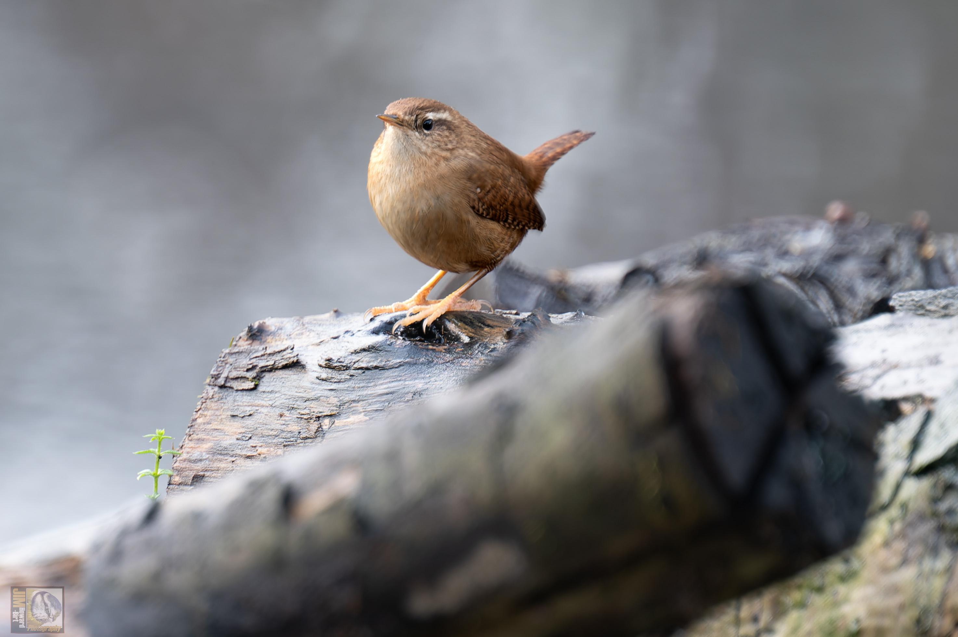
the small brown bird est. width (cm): 6.2
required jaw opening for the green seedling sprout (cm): 1.6
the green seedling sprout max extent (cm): 2.5
